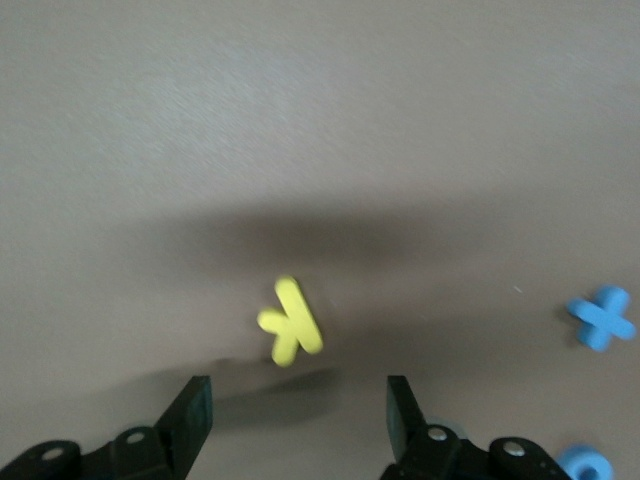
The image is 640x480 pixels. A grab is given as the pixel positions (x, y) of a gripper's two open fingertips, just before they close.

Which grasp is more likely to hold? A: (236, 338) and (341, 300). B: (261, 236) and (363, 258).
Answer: A

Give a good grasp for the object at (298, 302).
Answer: [[241, 337], [333, 297]]

